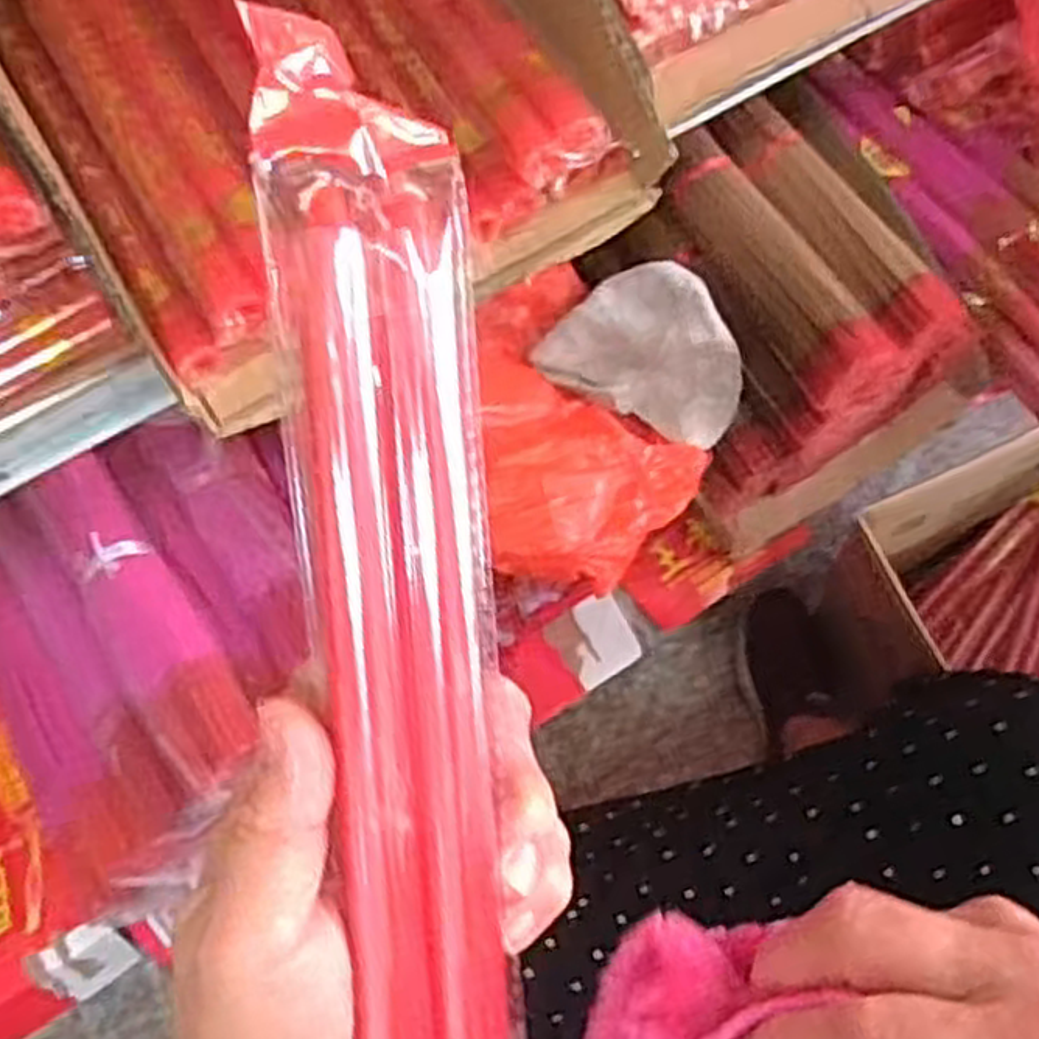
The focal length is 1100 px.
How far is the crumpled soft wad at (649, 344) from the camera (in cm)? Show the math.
Opposite edges: (548, 330), (733, 423)
Physical span: about 17.7 cm
Span in the image = sqrt((733 - 548)^2 + (423 - 330)^2) = 207 px
Depth = focal length * physical span / span in the image = 1100 * 17.7 / 207 = 94.1 cm
